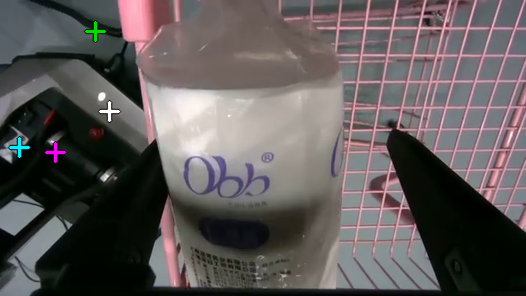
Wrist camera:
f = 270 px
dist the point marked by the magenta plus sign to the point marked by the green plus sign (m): 0.318
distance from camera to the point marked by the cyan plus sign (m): 0.661
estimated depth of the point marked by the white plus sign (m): 0.595
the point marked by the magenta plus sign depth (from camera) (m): 0.662
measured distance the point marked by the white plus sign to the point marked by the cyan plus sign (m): 0.278
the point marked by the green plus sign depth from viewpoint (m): 0.674
